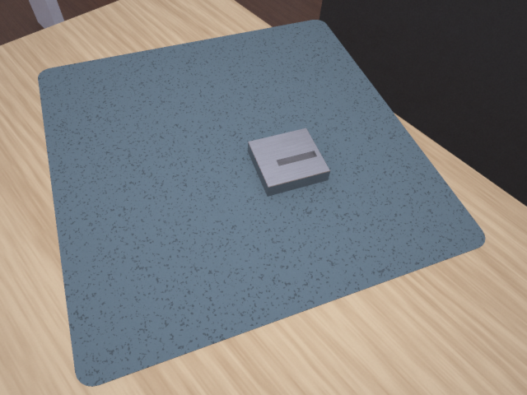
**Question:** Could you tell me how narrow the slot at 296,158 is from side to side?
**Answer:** 0.8 cm

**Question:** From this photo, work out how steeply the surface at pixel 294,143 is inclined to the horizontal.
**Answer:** 0°

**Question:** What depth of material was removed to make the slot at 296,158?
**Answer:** 0.6 cm

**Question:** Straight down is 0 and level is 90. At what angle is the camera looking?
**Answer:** 35°

